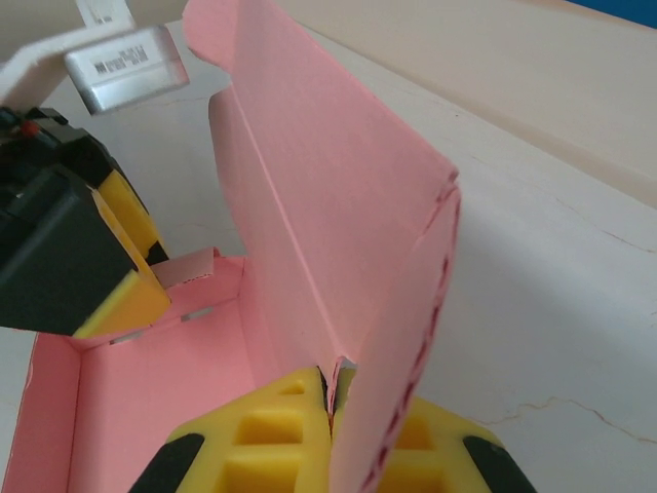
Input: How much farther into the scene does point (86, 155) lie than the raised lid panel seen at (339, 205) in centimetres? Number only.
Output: 10.8
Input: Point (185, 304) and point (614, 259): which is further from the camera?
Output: point (614, 259)
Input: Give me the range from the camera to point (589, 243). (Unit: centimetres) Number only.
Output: 33.4
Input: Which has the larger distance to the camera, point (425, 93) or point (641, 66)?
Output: point (425, 93)
